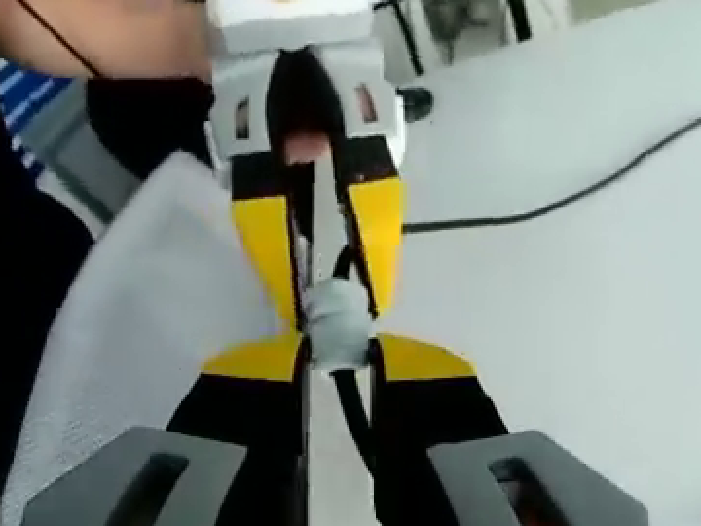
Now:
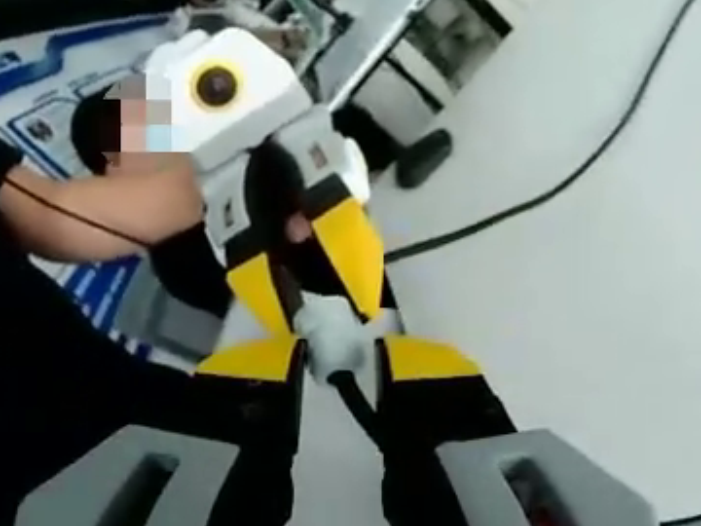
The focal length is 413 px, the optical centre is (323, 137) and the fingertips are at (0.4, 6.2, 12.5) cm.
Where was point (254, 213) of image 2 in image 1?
[273, 134]
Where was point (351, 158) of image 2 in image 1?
[400, 123]
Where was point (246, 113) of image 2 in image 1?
[302, 15]
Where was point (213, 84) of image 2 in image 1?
out of view
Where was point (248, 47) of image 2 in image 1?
out of view
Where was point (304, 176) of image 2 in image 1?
[346, 120]
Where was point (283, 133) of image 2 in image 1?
[328, 52]
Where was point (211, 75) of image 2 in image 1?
out of view
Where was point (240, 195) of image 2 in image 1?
[261, 103]
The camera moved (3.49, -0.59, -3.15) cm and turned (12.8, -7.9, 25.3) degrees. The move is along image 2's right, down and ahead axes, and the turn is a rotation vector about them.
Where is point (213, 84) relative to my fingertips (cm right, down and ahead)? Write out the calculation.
Same point in image 1: out of view, so can't triangulate
Depth by eye: about 21.0 cm
Right of the camera: about -5.8 cm
Down from the camera: about -2.8 cm
From the fingertips = (right, down, depth) - fingertips = (-5.8, -2.8, 21.0) - (0.4, 6.2, 12.5) = (-6.2, -9.0, 8.5) cm
Between the fingers? no
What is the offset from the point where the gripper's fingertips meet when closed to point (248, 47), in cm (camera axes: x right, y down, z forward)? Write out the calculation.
Same point in image 1: out of view, so can't triangulate
Depth by eye: about 21.2 cm
Right of the camera: about -4.0 cm
Down from the camera: about -4.7 cm
From the fingertips = (right, down, depth) - fingertips = (-4.0, -4.7, 21.2) - (0.4, 6.2, 12.5) = (-4.4, -10.9, 8.7) cm
Between the fingers? no
